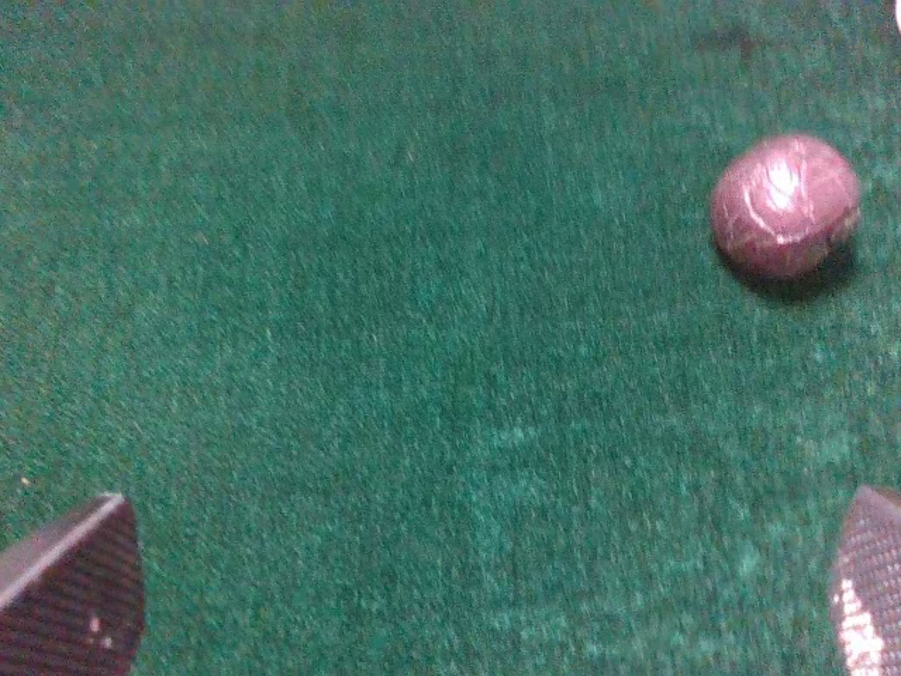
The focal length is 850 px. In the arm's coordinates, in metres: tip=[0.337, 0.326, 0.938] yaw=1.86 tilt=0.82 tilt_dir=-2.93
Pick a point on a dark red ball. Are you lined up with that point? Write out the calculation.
Dark red ball: at (784, 206)
Spot straight below the gripper: (420, 653)
Error right in the picture ≈ 0.147 m
Error up in the picture ≈ 0.169 m
Picture right, in the arm's axes = (cos(yaw), sin(yaw)) = (cos(1.86), sin(1.86)) = (-0.285, 0.958)
Picture up, in the arm's axes = (-sin(yaw), cos(yaw)) = (-0.958, -0.285)
Move = error right · picture right + error up · picture up = 0.147 · (-0.285, 0.958) + 0.169 · (-0.958, -0.285) = (-0.204, 0.093) m
Target = tip + move = (0.337, 0.326) + (-0.204, 0.093) = (0.133, 0.419) m
Length of the move = √((-0.204)² + 0.093²) = 0.224 m
Lined up (within 0.02 m)? 0.224 ≥ 0.02, so no
